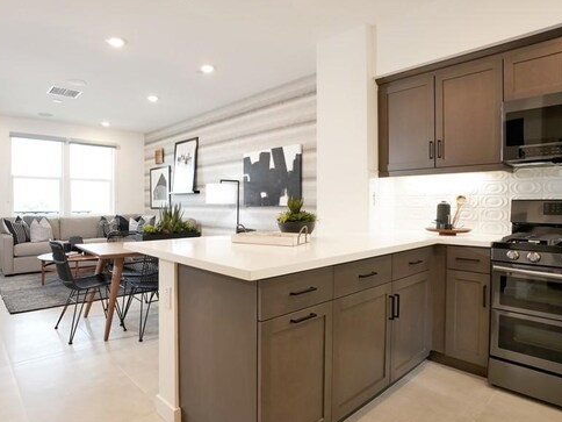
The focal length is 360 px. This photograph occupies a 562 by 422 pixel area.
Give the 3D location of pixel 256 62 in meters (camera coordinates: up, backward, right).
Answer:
(1.66, -3.93, -0.29)

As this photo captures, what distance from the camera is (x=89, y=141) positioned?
7.05 metres

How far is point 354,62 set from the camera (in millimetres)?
3261

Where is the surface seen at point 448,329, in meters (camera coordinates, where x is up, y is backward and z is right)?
(-0.84, -2.67, 1.19)

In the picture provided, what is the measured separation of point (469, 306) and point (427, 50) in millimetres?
1966

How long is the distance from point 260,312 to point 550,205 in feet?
7.81

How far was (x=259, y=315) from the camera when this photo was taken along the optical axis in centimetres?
141

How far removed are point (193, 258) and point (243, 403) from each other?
641 mm

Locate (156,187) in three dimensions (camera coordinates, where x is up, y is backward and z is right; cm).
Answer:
(50, -733, -266)

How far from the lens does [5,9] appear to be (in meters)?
2.65

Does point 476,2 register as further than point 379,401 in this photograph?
Yes

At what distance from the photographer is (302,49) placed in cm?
364

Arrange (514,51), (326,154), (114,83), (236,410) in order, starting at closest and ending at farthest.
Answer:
1. (236,410)
2. (514,51)
3. (326,154)
4. (114,83)

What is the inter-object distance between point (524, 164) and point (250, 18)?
2377 millimetres

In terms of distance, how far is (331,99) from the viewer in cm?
344

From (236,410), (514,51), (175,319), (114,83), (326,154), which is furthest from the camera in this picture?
(114,83)

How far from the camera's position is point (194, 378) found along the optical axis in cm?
175

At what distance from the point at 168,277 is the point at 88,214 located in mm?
6277

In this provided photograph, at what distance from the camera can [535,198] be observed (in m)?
2.77

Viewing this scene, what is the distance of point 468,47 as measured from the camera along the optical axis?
2.74m

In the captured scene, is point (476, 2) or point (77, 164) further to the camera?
point (77, 164)

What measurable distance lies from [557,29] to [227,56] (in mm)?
2737

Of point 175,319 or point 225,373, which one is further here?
point 175,319
